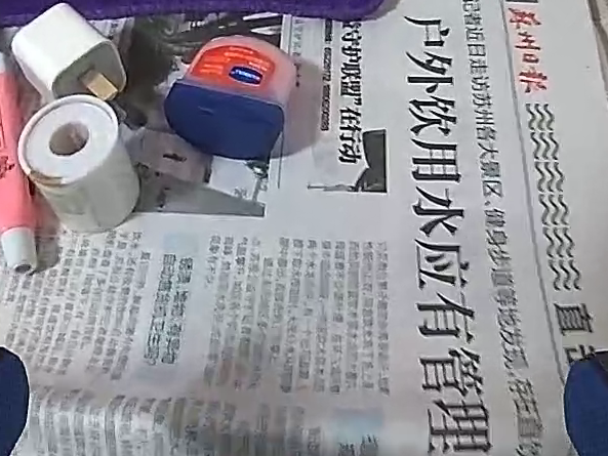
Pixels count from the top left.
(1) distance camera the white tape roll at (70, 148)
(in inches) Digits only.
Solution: 6.9
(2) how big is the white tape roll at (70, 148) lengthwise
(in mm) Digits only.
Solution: 40
